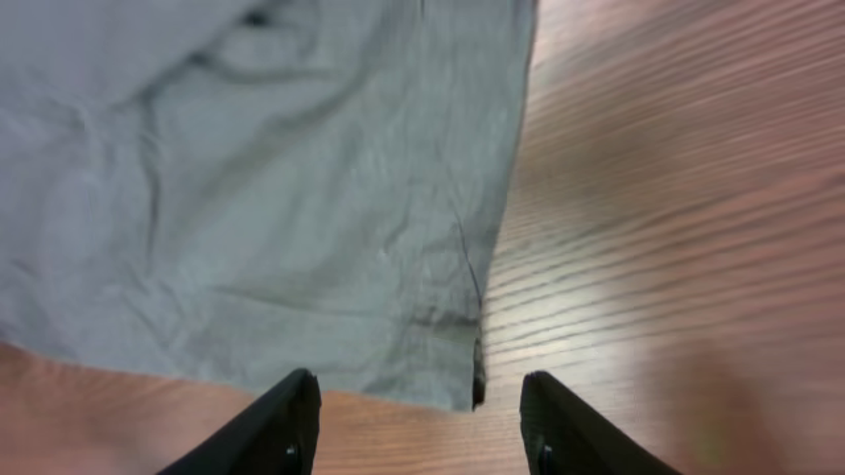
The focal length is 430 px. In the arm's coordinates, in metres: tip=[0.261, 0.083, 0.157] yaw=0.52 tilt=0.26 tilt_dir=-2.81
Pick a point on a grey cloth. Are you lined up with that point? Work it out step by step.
Grey cloth: at (256, 164)
Spot straight below the gripper: (492, 194)
Error right in the image ≈ -0.153 m
Error up in the image ≈ 0.007 m
Image right, in the arm's axes = (cos(yaw), sin(yaw)) = (cos(0.52), sin(0.52)) = (0.868, 0.497)
Image up, in the arm's axes = (-sin(yaw), cos(yaw)) = (-0.497, 0.868)
Move = error right × image right + error up × image up = -0.153 × (0.868, 0.497) + 0.007 × (-0.497, 0.868) = (-0.136, -0.070) m
Target = tip + move = (0.261, 0.083) + (-0.136, -0.070) = (0.125, 0.013) m
Length of the move = √((-0.136)² + (-0.070)²) = 0.153 m
Lined up (within 0.02 m)? 0.153 ≥ 0.02, so no
